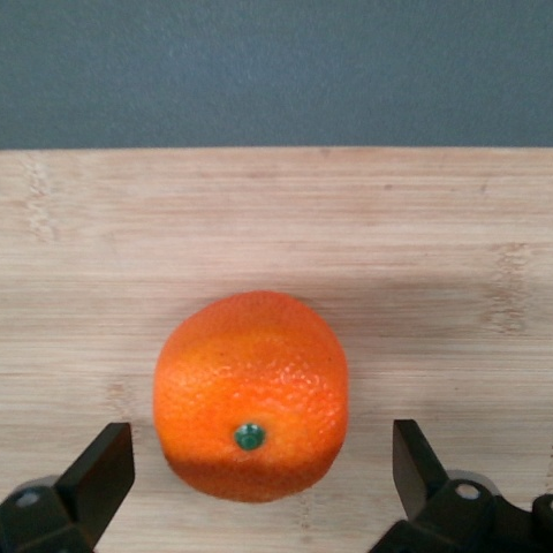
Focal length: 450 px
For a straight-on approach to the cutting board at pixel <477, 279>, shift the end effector 3 in to the right and 2 in up.
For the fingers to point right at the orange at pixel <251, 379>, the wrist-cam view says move up.
